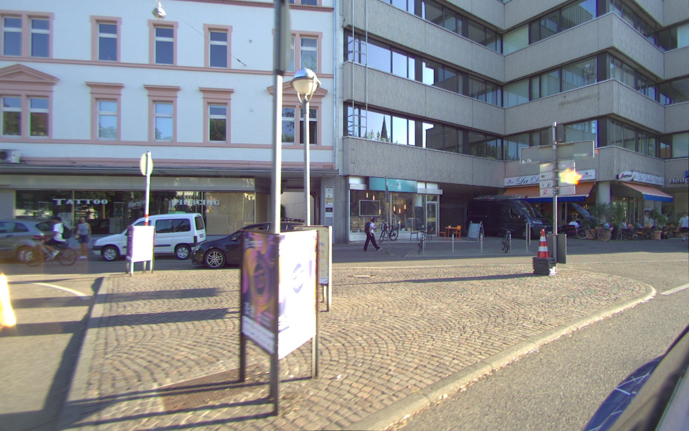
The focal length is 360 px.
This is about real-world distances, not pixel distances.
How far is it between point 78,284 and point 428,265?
30.6ft

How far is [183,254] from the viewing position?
1412 cm

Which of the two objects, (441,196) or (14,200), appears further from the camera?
(441,196)

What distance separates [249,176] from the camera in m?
18.5

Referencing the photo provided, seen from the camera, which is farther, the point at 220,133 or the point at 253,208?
the point at 220,133

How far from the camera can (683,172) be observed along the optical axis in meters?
25.8

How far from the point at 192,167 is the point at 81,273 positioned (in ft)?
25.6

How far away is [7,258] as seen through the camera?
14.1 meters

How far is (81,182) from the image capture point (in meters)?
17.5

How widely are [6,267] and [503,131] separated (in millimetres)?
28940

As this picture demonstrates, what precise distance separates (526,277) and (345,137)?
41.8ft

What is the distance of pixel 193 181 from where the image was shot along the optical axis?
59.5 ft

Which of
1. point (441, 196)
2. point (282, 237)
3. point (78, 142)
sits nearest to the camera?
point (282, 237)

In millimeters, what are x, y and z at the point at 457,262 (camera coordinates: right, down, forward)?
(4044, 1685, 12301)

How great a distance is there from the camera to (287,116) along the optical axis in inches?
108

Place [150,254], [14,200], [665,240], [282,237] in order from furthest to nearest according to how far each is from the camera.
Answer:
[665,240] > [14,200] > [150,254] > [282,237]

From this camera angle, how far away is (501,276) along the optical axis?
28.7 feet

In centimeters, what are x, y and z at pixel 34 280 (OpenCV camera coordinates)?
(-752, 164, 879)

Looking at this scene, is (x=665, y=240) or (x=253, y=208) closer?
(x=253, y=208)

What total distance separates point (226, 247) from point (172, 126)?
10.1 m

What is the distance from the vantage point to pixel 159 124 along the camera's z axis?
18404mm

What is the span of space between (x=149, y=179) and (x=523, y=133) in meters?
26.1

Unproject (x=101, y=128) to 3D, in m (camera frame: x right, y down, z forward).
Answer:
(-12.07, -4.03, 18.05)
